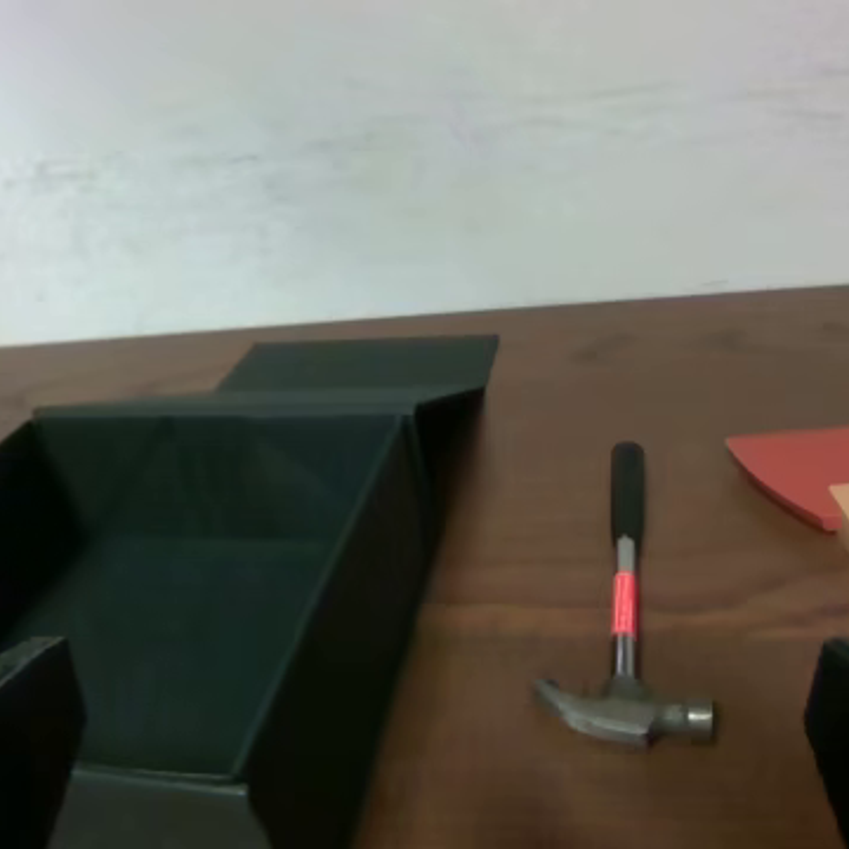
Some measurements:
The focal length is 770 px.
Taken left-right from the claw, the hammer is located 6 cm right.
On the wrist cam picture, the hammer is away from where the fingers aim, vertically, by 14 cm down.
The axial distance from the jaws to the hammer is 13 cm.
